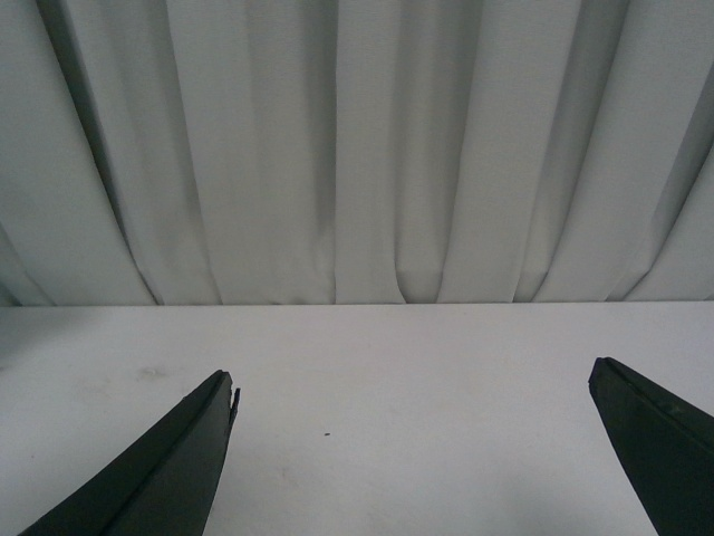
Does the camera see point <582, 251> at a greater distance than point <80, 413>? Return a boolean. true
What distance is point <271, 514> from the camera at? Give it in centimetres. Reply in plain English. Maybe 34.1 centimetres.
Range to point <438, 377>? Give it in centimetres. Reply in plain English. Maybe 46.7 centimetres.
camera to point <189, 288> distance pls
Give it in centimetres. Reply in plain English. About 55.2 centimetres.
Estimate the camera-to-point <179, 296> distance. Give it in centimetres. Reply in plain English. Its depth is about 56.0 centimetres.
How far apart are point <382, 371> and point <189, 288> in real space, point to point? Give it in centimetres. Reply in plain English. Just about 26.2 centimetres.
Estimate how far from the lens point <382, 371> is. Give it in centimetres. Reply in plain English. Estimated at 47.7 centimetres.
